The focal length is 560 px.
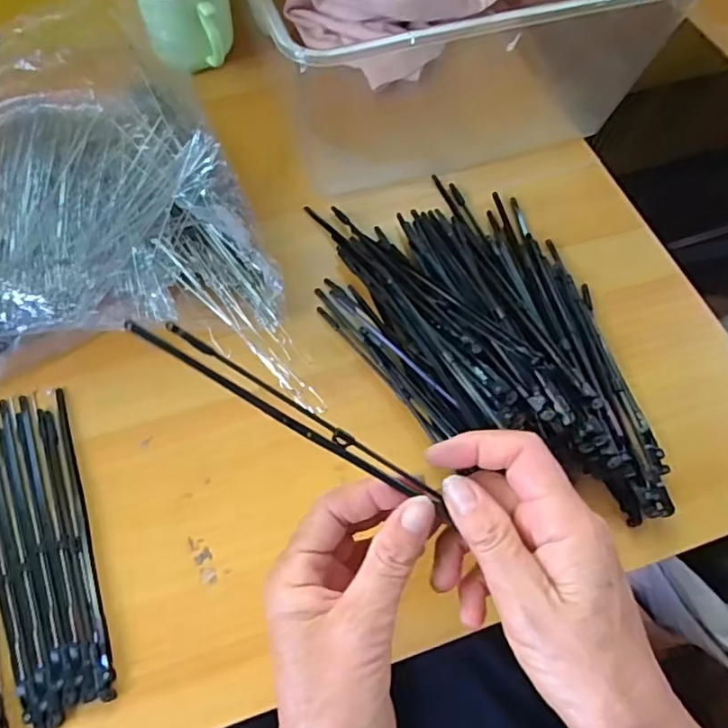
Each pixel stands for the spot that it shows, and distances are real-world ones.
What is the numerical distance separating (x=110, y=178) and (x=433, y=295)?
245 millimetres

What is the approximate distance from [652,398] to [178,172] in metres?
0.37

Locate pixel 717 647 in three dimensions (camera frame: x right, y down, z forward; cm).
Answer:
(29.8, 24.0, 48.9)

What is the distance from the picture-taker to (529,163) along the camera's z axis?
472mm

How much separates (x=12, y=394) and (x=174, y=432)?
11.4 centimetres

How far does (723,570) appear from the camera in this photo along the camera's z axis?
2.370 ft

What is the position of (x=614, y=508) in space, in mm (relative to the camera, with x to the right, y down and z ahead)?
(153, 89, 352)

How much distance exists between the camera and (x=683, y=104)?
107.1 cm

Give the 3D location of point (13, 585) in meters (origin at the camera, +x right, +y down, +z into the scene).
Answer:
(-0.200, 0.126, 0.303)

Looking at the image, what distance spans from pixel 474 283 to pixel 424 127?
180mm

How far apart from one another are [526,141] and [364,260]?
0.615 ft

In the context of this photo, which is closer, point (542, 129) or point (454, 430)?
point (454, 430)

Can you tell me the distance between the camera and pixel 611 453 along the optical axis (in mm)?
342

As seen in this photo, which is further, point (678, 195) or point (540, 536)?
point (678, 195)

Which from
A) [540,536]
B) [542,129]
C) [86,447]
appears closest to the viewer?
[540,536]

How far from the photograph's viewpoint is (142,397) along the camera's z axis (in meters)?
0.36

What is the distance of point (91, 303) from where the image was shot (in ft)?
1.14

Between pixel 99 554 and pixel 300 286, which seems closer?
pixel 99 554

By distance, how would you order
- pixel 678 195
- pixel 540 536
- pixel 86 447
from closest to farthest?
pixel 540 536 → pixel 86 447 → pixel 678 195

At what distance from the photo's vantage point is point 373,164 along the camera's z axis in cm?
47.1

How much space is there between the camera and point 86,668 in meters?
0.29

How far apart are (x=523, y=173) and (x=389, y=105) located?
0.441 ft

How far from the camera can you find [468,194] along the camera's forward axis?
460mm
